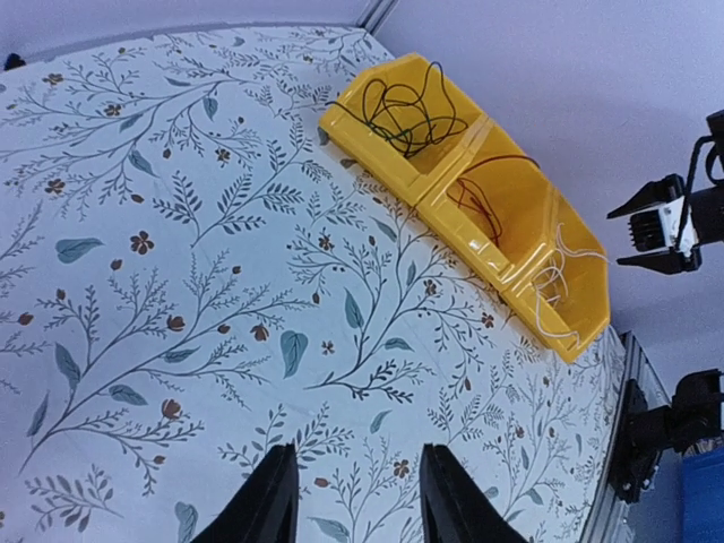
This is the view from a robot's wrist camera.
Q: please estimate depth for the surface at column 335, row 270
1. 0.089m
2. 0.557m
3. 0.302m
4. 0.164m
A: 3.
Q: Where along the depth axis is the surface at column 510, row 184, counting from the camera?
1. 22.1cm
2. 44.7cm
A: 2.
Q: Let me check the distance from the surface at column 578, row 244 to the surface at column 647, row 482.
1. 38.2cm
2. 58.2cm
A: 1.
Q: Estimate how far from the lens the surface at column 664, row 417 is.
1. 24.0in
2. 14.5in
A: 2.
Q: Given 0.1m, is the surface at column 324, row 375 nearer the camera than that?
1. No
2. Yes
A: 1.
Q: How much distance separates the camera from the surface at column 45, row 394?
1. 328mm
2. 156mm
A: 2.
